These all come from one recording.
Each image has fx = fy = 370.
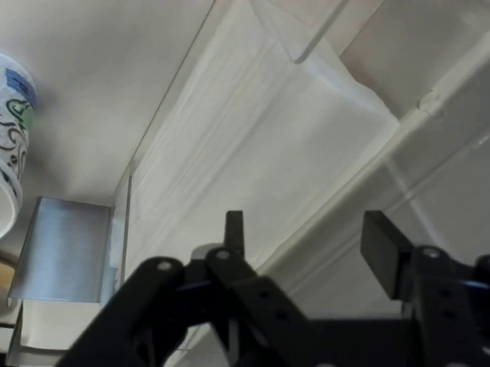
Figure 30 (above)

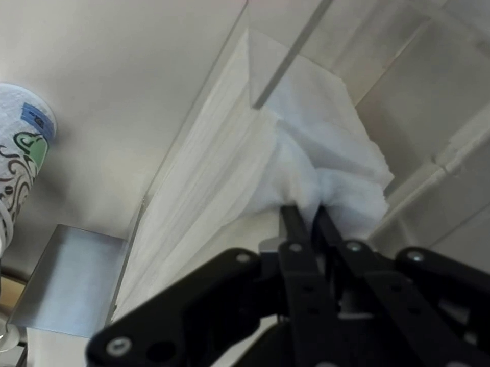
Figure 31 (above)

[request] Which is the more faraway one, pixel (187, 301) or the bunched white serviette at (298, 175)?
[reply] The bunched white serviette at (298, 175)
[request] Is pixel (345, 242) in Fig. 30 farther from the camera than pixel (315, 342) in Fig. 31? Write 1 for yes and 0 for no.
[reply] 1
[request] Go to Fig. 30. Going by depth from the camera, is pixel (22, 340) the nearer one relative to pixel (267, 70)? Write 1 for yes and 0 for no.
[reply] 0
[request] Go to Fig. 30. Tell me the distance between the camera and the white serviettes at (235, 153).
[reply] 19.2 cm
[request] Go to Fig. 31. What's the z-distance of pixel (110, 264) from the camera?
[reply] 36.5 cm
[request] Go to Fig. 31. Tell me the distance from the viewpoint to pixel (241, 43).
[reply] 22.9 cm
